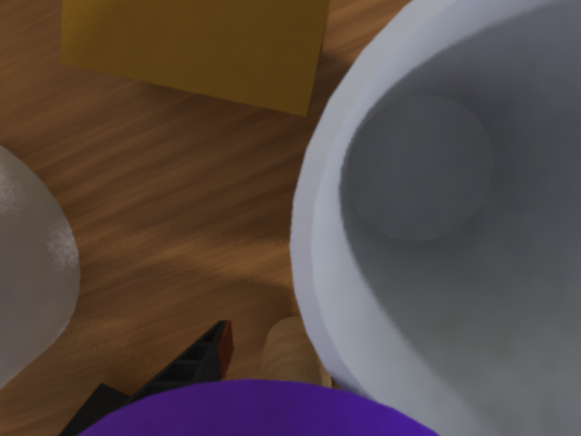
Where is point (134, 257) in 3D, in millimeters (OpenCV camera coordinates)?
(-60, 16, 152)

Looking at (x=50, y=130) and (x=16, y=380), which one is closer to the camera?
(x=50, y=130)

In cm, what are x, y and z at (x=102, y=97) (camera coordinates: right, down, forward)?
(-6.4, -4.1, 13.8)

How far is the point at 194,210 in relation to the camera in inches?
5.75

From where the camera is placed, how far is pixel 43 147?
0.143 meters

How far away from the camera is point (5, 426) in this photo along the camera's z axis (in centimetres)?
17.5

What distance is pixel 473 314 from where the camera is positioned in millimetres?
99

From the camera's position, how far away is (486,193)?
0.134m

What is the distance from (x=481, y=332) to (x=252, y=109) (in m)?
0.098

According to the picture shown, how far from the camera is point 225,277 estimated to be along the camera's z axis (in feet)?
0.498

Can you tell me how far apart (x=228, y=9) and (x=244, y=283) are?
0.095 metres

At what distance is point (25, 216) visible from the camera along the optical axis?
13.1 centimetres

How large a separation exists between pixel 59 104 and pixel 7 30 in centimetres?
2.7

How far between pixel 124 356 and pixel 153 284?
0.118 ft

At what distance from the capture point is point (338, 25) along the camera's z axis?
12.8 centimetres
